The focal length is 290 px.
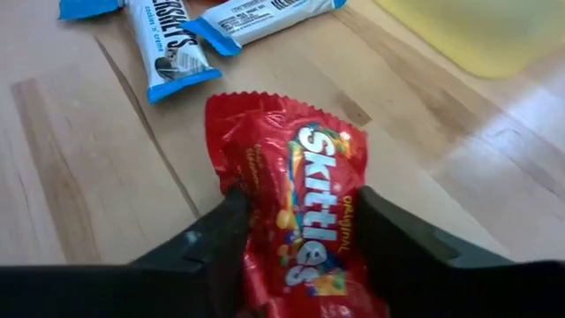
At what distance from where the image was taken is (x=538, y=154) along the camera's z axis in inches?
5.69

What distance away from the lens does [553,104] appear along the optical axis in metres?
0.158

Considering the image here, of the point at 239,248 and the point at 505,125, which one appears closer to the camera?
the point at 239,248

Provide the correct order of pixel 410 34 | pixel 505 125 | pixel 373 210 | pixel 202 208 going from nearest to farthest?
pixel 373 210
pixel 202 208
pixel 505 125
pixel 410 34

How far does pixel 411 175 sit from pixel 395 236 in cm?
7.3

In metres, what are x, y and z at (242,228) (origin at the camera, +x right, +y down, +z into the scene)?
(-0.011, 0.021, 0.087)

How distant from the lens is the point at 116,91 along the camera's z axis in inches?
6.18

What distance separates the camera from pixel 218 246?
6.7 centimetres

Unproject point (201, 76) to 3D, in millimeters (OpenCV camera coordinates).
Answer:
(-39, -40, 143)

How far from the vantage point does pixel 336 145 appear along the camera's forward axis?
102 mm

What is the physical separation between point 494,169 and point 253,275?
12.9cm

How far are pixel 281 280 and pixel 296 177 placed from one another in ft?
0.106

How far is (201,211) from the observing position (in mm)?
129

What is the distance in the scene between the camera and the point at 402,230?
0.241 feet

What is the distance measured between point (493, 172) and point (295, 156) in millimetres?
110

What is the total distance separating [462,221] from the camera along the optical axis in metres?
0.129

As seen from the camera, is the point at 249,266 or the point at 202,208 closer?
the point at 249,266
